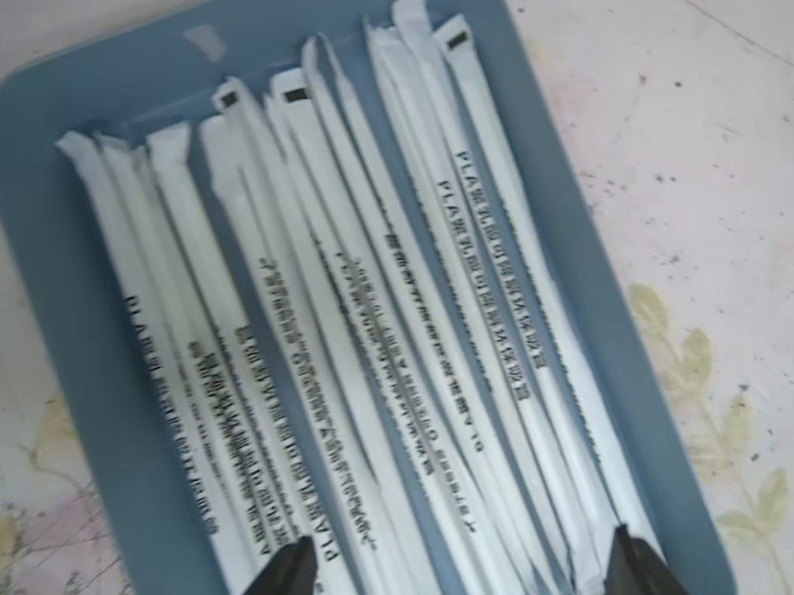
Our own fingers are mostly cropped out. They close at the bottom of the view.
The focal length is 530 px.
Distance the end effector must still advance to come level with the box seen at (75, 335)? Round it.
8 centimeters ahead.
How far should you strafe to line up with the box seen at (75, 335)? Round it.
13 centimeters left, approximately.
